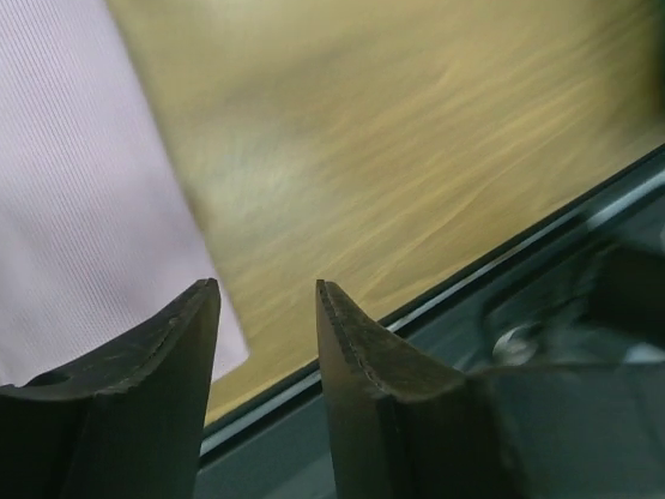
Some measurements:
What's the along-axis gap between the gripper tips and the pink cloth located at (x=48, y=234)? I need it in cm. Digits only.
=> 3.4
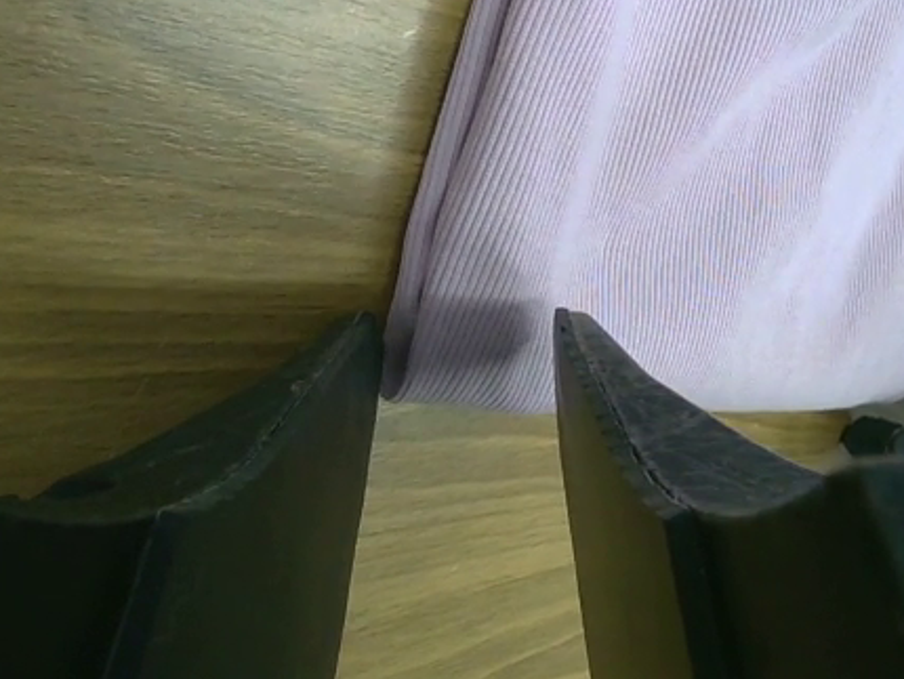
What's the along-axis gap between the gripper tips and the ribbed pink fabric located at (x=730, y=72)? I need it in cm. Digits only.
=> 6.1
